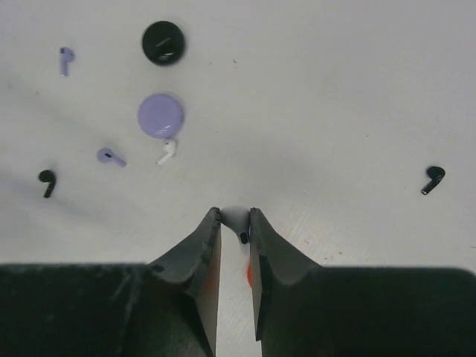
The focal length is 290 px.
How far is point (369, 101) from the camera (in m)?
0.322
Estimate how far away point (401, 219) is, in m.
0.313
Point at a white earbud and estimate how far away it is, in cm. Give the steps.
Pixel: (169, 144)
Edge pixels: (164, 162), (172, 139)
Apparent size = √((172 − 164)² + (162 − 139)²) = 24 px
Physical size ≈ 2.7 cm
Distance from the camera = focal length × physical size ÷ apparent size = 290 × 2.7 ÷ 24 = 32.6 cm
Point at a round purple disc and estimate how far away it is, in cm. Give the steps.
Pixel: (161, 113)
Edge pixels: (137, 116), (183, 116)
Apparent size = 183 − 137 = 46 px
Physical size ≈ 4.9 cm
Distance from the camera = focal length × physical size ÷ apparent size = 290 × 4.9 ÷ 46 = 30.9 cm
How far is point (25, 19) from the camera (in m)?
0.345
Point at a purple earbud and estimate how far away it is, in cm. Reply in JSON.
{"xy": [106, 155], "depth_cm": 31.8}
